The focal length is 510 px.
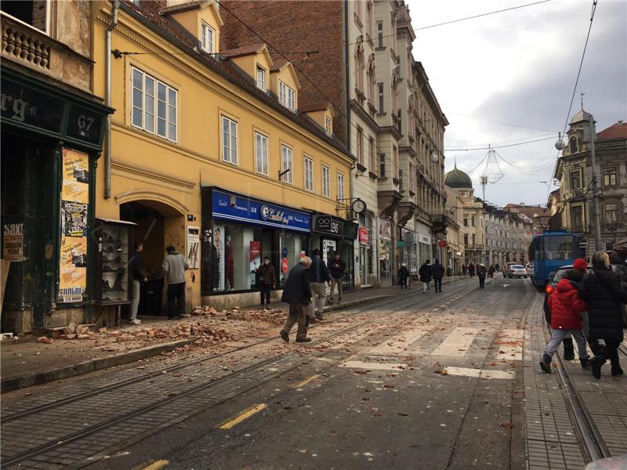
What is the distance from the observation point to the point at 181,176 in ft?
46.8

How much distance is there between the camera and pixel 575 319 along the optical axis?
7141mm

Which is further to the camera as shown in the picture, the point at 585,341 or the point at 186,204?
the point at 186,204

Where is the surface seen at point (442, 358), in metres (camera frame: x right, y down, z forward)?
(2.07, 1.98, 8.24)

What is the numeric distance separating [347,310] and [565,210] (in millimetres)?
61237

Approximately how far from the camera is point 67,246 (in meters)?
9.90

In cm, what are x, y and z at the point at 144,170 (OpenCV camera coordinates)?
(-416, -159, 1265)

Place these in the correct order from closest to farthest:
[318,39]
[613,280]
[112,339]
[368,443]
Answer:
[368,443], [613,280], [112,339], [318,39]

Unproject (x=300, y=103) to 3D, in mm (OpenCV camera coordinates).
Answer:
(-728, -7388, 28875)

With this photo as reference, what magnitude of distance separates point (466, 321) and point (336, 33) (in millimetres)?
20600

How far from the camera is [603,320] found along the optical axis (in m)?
6.80

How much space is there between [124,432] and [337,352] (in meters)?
4.56

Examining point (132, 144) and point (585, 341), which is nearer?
point (585, 341)

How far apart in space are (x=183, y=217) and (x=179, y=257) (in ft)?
5.62

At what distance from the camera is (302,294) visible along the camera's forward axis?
977 cm

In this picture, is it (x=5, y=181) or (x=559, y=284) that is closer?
(x=559, y=284)

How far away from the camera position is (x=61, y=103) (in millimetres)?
9695

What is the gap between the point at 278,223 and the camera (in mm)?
19578

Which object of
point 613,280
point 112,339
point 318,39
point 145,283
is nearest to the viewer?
point 613,280

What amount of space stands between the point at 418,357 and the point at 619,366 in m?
2.81

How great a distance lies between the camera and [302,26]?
29703 mm

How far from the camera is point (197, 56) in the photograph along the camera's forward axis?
14.8m

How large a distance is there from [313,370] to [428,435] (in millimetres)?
2958
